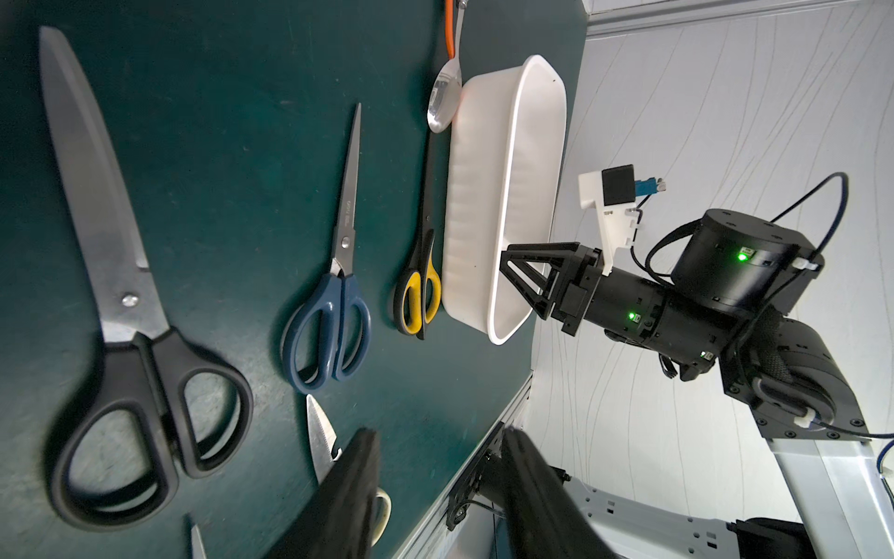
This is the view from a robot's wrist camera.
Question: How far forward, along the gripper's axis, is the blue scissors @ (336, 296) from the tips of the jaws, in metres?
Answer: Approx. 0.104m.

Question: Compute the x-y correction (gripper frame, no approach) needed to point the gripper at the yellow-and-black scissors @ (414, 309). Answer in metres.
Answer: Left by 0.024m and down by 0.061m.

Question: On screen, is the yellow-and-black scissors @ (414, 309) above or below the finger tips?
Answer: Above.

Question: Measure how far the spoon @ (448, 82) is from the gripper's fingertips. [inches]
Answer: Approx. 9.5in.

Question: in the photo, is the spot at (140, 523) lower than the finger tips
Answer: Yes.

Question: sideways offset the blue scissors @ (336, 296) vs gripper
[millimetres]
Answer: Left by 65mm.

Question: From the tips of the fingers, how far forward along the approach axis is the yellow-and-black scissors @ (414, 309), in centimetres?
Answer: Approx. 16.5cm.

